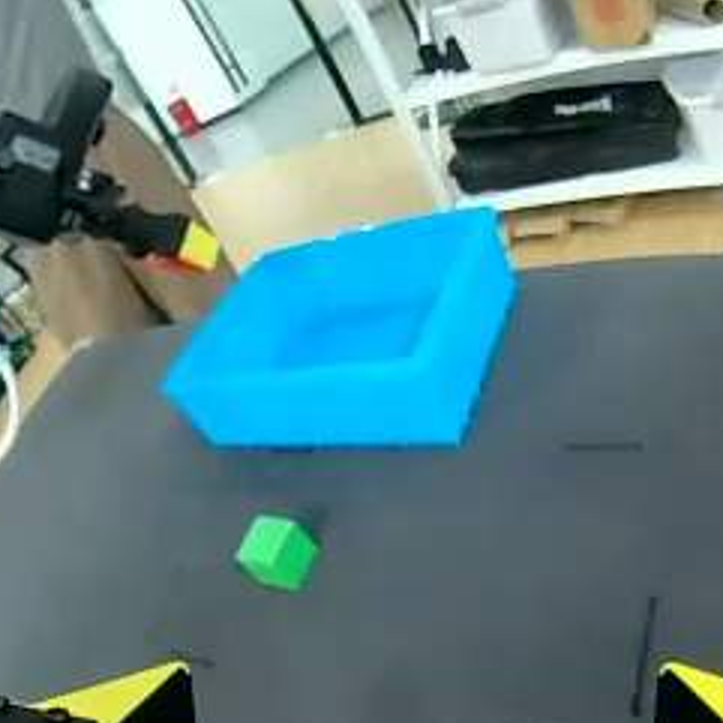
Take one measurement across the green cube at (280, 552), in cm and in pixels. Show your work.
True size ≈ 4.5 cm
Edges: (244, 538), (314, 566)
Size in the image = √((314 - 244)² + (566 - 538)²) = 75 px
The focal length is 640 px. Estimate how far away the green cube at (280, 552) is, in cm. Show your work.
Depth = focal length · true size / size in the image = 640 · 4.5 / 75 = 38.4 cm
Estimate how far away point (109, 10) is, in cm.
298.9
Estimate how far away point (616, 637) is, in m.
0.272
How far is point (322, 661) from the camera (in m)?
0.324
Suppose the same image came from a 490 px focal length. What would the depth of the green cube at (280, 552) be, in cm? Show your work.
Depth = focal length · true size / size in the image = 490 · 4.5 / 75 = 29.4 cm
